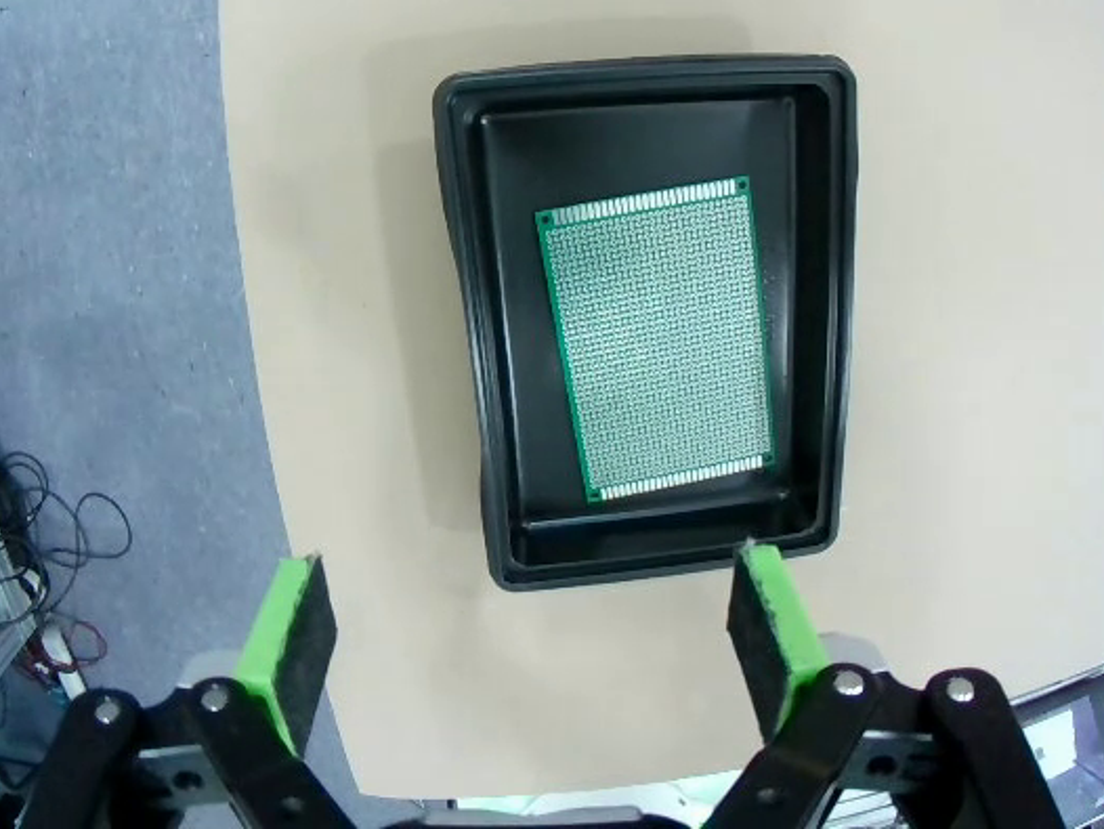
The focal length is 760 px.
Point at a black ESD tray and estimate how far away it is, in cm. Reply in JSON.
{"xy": [534, 137], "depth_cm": 25.7}
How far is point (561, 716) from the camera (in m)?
0.34
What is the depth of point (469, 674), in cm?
33.1
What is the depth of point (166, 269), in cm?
113.8
